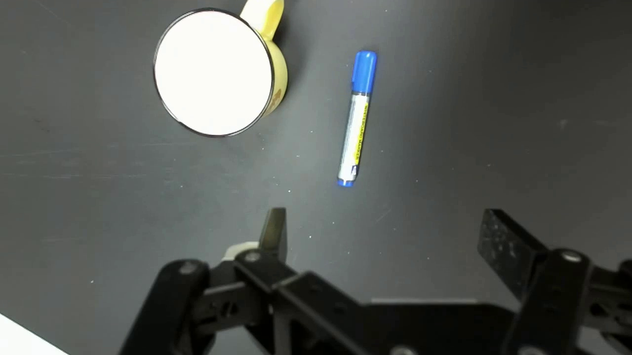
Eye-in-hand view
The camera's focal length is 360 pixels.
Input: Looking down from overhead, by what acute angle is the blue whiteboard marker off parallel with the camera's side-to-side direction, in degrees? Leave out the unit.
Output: 83
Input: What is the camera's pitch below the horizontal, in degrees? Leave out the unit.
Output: 73
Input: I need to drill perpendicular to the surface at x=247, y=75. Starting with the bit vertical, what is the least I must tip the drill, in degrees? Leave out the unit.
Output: 1
